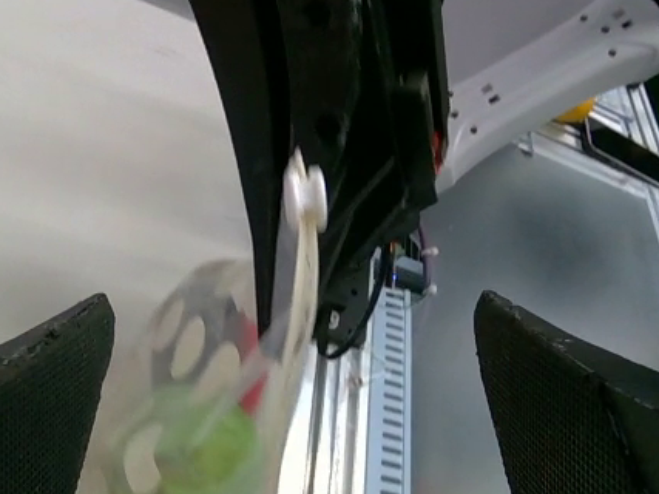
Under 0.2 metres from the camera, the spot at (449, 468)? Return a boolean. False
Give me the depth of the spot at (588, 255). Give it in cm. 74.2 centimetres
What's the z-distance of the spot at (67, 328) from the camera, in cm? 12.0 centimetres
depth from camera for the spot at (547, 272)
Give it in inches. 27.2 inches
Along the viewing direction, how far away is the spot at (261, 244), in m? 0.203 metres
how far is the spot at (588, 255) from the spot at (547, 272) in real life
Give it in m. 0.086 metres
